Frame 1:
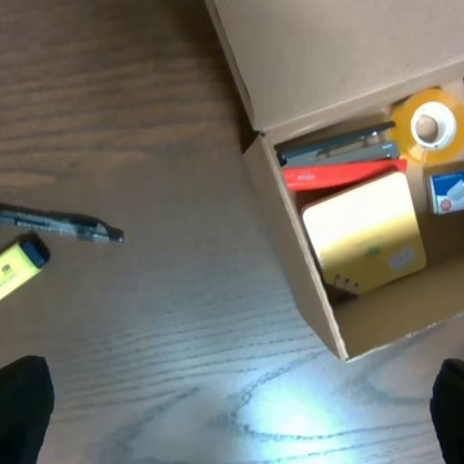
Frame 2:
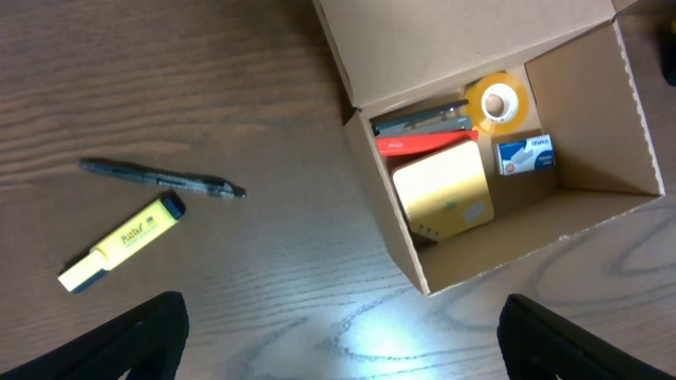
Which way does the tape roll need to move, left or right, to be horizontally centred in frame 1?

left

